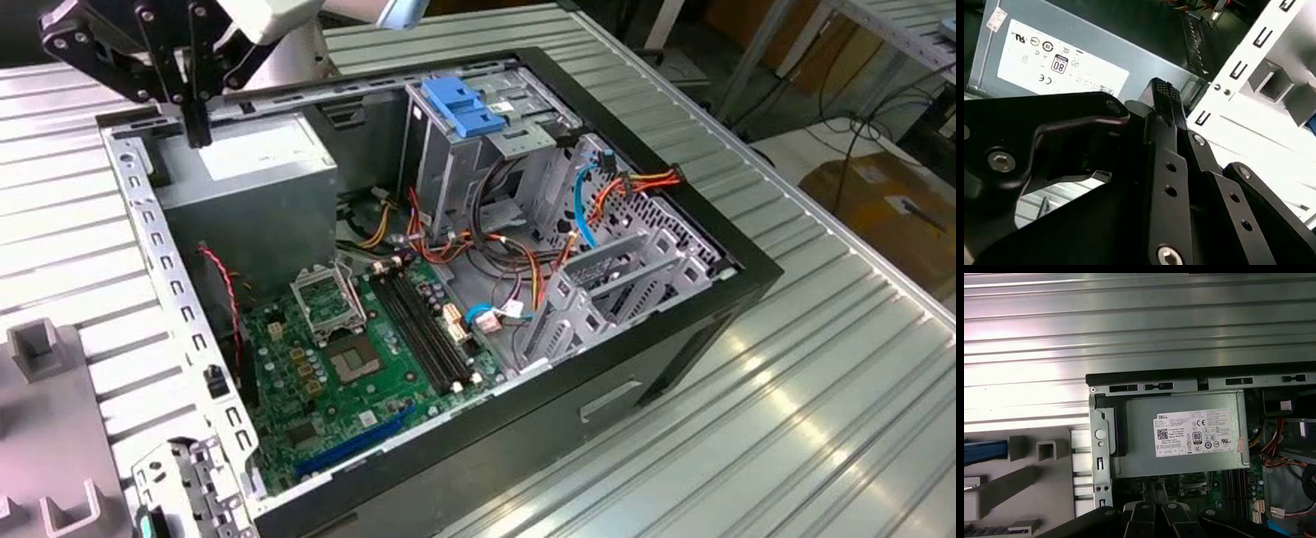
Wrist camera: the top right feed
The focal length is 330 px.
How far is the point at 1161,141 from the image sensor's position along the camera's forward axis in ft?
0.366

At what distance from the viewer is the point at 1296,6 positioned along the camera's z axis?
164mm

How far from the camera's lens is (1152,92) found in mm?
150

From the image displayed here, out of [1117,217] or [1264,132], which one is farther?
[1264,132]

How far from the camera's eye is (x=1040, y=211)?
0.523m

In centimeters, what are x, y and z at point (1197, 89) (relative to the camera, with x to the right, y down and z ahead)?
(3.7, -2.8, 21.0)

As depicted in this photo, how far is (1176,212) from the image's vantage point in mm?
78

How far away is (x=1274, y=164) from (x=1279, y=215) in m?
0.374

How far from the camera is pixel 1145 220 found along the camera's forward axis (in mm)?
71

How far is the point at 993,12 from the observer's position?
189 mm

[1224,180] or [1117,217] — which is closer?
[1117,217]

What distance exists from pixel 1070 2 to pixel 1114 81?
0.056 m

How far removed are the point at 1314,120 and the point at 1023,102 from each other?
338mm

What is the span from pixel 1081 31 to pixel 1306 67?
0.277 m

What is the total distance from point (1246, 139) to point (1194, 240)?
1.205 feet

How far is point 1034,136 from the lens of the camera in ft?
0.277

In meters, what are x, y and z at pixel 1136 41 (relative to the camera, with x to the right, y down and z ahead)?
(-0.002, -0.057, 0.203)

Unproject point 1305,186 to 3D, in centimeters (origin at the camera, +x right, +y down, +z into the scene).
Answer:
(23.8, 7.7, 47.0)

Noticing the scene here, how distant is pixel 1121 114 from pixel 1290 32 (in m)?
0.295

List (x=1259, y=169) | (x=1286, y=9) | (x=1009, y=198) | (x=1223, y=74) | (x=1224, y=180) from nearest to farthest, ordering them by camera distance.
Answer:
1. (x=1009, y=198)
2. (x=1224, y=180)
3. (x=1286, y=9)
4. (x=1223, y=74)
5. (x=1259, y=169)

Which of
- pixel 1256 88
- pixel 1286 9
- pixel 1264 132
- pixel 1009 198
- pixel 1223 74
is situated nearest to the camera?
pixel 1009 198

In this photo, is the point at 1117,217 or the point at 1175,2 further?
the point at 1175,2

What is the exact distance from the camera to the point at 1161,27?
9.78 inches
